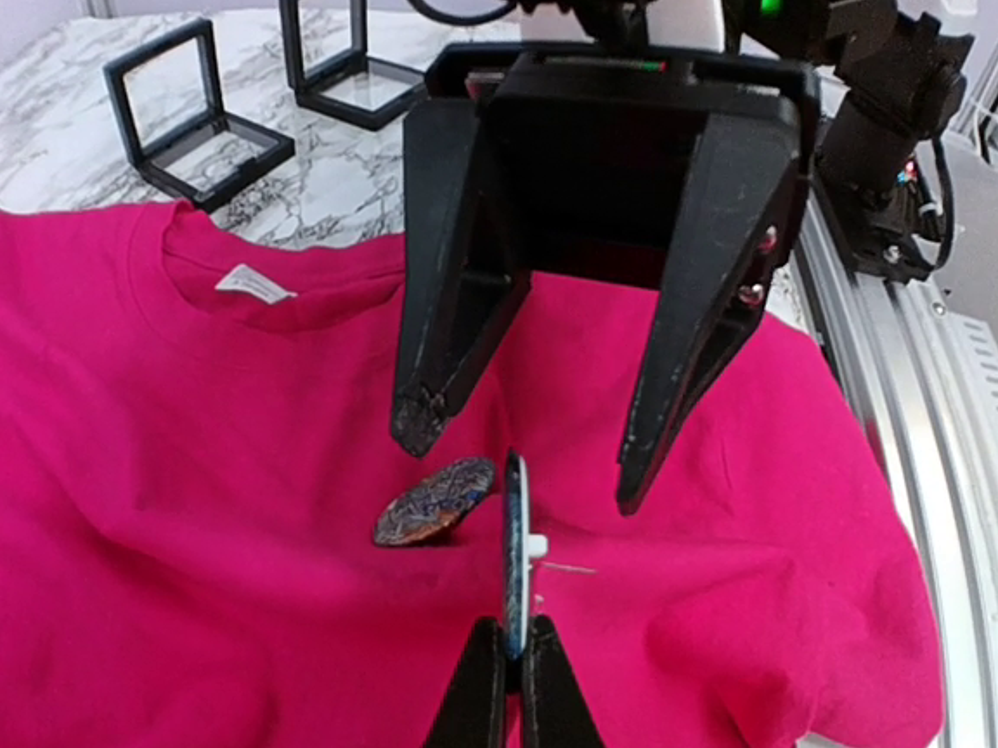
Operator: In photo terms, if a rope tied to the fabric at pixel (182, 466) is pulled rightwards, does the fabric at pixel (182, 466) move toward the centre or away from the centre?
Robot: Toward the centre.
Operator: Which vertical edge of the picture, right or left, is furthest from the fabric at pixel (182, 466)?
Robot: Right.
